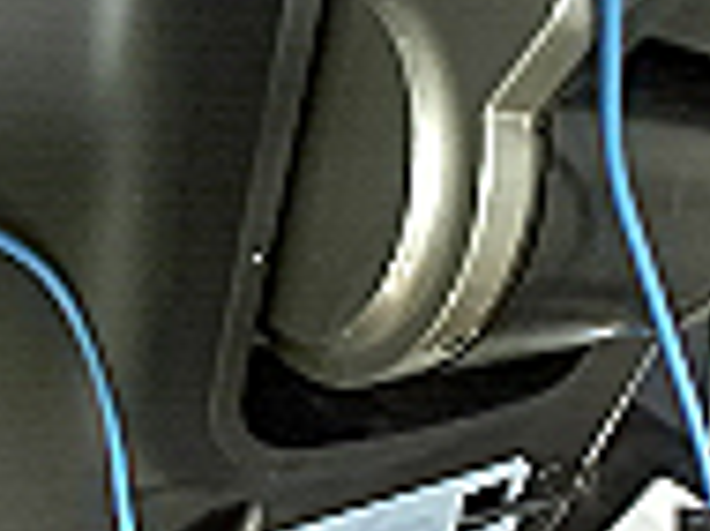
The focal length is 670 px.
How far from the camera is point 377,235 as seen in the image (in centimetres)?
16.2

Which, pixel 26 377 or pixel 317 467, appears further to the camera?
pixel 317 467

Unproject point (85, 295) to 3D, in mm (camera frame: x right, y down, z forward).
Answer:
(-77, 9, 190)

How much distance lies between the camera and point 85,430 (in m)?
0.201

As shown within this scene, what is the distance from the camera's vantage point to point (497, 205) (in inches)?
5.86

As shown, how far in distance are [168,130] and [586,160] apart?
11.1 cm

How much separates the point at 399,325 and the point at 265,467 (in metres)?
0.086

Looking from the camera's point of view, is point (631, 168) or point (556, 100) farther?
point (631, 168)

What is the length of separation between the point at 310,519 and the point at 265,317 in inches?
4.51

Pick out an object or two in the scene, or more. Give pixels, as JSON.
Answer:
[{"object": "thin blue cable", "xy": [100, 385]}]

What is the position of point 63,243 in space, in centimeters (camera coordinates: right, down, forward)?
(-8.0, -0.6, 18.3)

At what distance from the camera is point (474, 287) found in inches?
6.13

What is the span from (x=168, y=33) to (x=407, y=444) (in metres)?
0.171

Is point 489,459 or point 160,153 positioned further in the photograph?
point 489,459

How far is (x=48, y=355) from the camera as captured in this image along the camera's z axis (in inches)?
7.39

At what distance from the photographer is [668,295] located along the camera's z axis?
214mm

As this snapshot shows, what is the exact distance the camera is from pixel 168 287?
196 mm

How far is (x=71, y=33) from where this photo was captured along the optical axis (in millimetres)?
170
